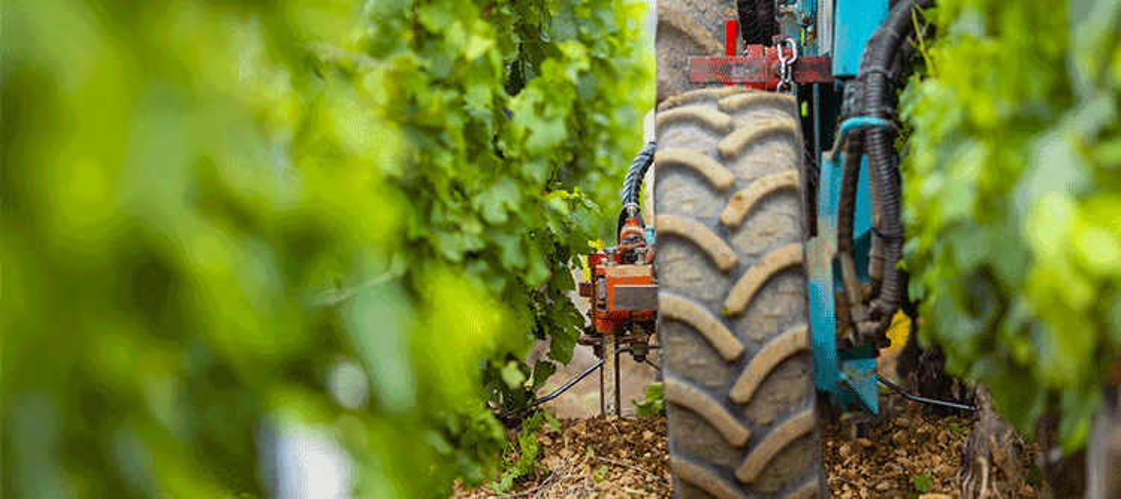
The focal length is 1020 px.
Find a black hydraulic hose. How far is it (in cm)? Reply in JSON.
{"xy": [849, 224], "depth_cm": 163.1}
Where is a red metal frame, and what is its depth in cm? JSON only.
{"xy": [757, 66], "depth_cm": 180.0}
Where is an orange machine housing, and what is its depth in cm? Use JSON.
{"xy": [621, 293], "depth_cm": 178.6}
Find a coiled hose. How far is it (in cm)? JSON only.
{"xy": [635, 183], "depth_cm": 249.1}
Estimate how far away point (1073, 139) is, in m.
0.950
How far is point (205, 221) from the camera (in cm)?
76.4
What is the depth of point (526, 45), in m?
2.132
